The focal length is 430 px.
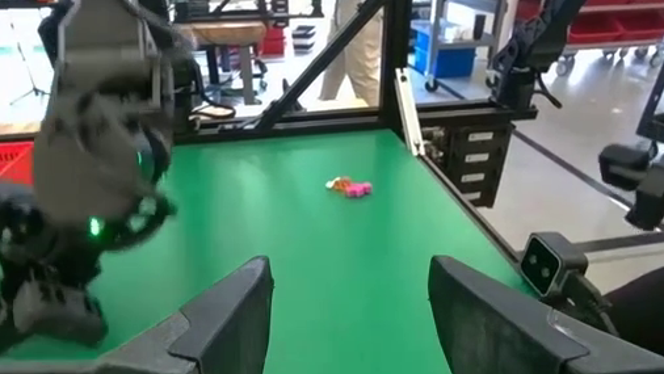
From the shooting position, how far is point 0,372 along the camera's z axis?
0.111ft

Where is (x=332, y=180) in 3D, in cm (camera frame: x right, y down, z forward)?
(0.0, -0.8, 59.0)

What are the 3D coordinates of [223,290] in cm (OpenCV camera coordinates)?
(-2.2, 2.1, 8.3)

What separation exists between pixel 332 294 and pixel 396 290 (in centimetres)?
6.0

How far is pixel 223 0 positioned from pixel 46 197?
2.187m

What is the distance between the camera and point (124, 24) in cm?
31.2

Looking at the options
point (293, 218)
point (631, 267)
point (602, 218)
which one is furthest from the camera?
point (602, 218)

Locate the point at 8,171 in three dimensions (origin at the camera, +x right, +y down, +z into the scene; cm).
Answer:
(-40.3, -2.0, 50.5)

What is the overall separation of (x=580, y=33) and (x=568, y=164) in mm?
2079

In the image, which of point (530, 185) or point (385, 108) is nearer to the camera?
point (385, 108)

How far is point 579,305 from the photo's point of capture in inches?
13.87

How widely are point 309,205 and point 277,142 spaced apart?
0.216 m

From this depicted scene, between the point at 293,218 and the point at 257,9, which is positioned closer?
the point at 293,218

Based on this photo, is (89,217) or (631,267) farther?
(631,267)

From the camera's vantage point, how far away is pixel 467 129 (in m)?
0.792

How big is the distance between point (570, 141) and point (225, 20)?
7.977ft

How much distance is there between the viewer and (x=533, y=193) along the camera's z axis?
92.49 inches

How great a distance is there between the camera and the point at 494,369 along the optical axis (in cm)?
7.6

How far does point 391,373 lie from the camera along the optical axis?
311 mm

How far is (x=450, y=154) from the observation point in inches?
31.88

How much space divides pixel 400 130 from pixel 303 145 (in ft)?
0.562

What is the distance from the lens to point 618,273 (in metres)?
1.737

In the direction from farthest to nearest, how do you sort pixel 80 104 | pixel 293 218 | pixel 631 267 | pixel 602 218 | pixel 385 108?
pixel 602 218 → pixel 631 267 → pixel 385 108 → pixel 293 218 → pixel 80 104
